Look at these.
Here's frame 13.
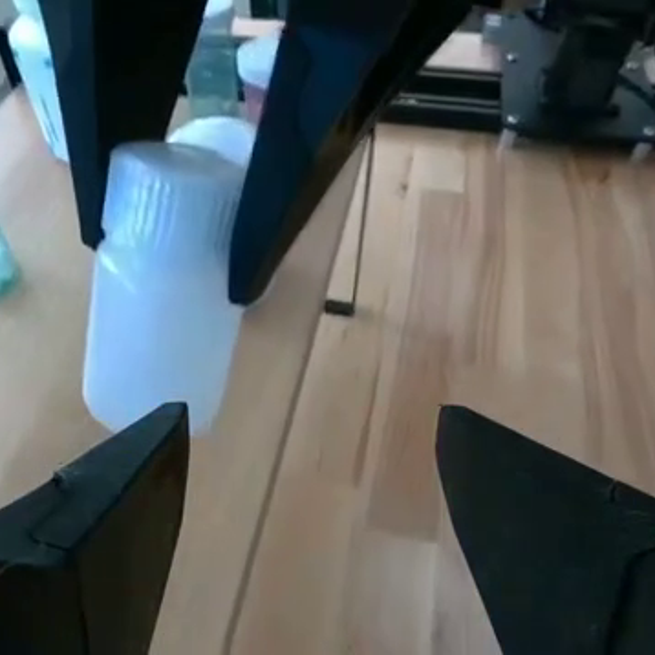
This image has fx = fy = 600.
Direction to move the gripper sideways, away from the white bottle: right.
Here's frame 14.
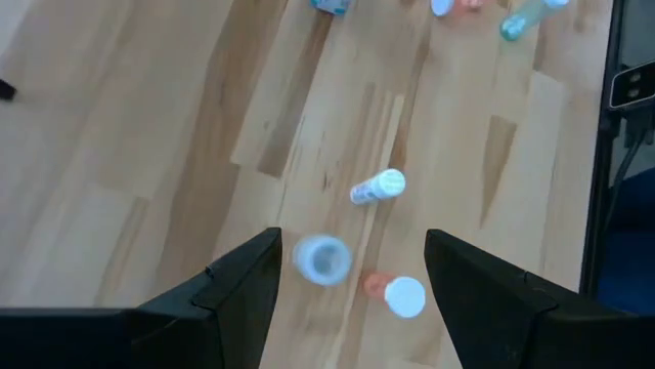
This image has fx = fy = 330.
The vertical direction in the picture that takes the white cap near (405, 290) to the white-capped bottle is up.
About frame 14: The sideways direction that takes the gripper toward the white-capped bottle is right.
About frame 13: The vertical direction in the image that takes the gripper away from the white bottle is down.
